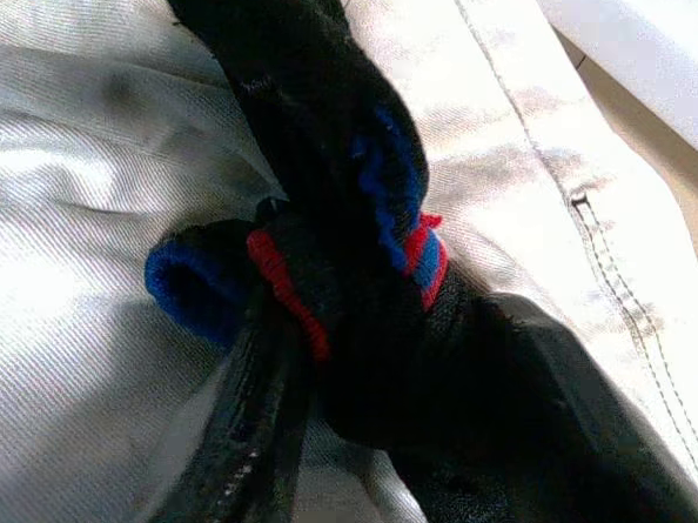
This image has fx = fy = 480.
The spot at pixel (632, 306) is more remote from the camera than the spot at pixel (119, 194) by 20 mm.
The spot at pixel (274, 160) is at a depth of 80 mm.
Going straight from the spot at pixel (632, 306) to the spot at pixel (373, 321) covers 74 mm.
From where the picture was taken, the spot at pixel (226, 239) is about 83 mm away.
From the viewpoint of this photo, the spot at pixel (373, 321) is 79 mm away.
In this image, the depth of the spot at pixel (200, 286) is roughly 85 mm.
